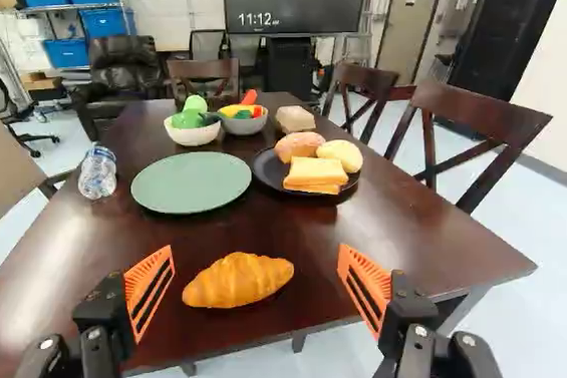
I'm curious, is the croissant narrower than 40 millimeters? (Y/N) N.
Horizontally, relative to the croissant, is the bottle left or right in the picture? left
Given the location of the white bowl at column 192, row 135, what camera-frame translation (left/right, up/down, forward/back) would bring the black plate at column 268, row 175 to it? Report lengths in mm. Roughly is fine. 207 to the left, 122 up and 108 forward
In the picture, would the white bowl at column 192, row 135 be moved right or left to get to the bread? right
